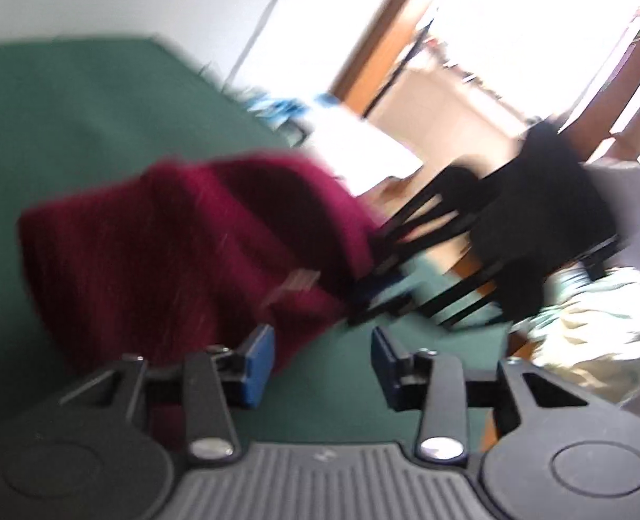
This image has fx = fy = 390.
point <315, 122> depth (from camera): 105.8 centimeters.
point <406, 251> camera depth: 22.5 centimeters.
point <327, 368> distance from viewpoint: 30.0 centimeters.
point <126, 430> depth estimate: 6.3 centimeters.
